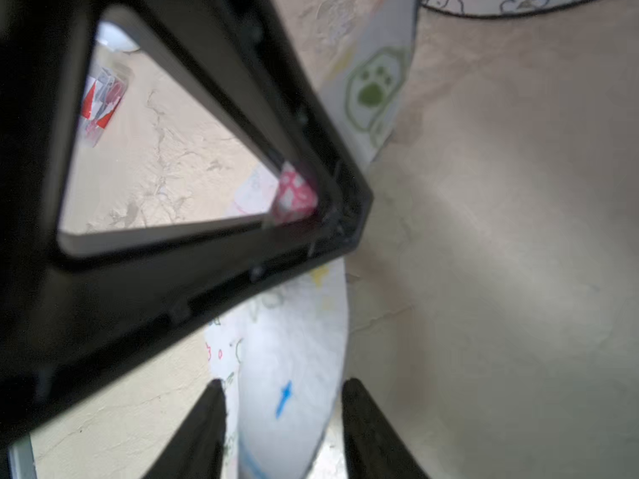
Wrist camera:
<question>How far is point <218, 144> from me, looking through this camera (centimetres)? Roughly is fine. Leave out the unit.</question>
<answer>19</answer>
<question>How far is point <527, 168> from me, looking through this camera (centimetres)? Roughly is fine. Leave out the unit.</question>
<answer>14</answer>
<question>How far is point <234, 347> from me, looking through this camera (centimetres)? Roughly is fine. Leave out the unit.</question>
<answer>15</answer>
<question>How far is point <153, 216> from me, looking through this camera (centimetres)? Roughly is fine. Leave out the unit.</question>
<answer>20</answer>
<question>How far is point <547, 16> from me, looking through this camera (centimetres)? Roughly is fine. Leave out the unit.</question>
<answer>15</answer>
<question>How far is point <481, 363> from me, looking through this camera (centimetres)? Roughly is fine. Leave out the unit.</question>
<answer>12</answer>
